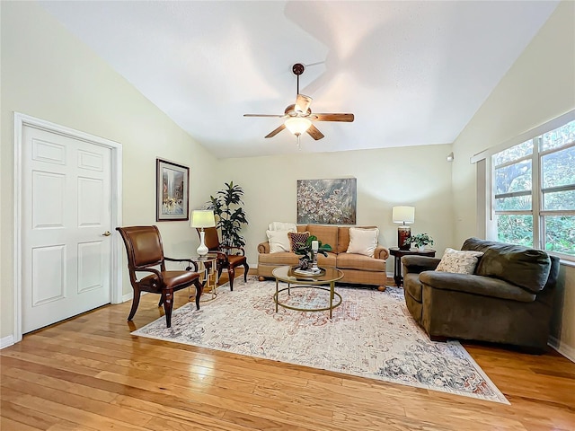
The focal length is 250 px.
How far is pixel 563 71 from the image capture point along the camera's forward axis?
2.13 metres

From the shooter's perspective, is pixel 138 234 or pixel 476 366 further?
pixel 138 234

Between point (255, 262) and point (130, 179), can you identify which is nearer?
point (130, 179)

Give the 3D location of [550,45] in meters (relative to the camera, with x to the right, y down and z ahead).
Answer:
(2.33, -1.51, 2.26)

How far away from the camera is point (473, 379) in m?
1.80

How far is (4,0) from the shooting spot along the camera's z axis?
2211 mm

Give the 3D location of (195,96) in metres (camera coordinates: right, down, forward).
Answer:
(-1.30, -1.68, 3.60)

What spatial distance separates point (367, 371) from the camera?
1.89 m

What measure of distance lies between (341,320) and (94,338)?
243cm

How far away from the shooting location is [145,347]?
7.32 ft

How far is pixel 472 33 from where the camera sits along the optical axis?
2443 mm

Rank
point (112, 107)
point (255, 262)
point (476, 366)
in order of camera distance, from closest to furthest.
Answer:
point (476, 366) → point (112, 107) → point (255, 262)

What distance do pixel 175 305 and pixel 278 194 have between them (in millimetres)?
2908

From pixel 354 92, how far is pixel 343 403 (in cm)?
330

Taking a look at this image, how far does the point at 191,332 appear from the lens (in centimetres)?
249

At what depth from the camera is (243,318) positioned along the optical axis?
281 cm

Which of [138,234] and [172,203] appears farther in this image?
[172,203]

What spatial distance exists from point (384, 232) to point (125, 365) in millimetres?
4278

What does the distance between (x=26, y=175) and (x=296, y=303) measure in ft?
10.2

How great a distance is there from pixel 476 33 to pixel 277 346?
347 cm

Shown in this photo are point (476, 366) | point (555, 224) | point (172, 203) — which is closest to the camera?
point (476, 366)

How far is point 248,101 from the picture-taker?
3605 millimetres

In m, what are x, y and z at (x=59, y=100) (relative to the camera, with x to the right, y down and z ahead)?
(-2.37, -1.20, 2.65)
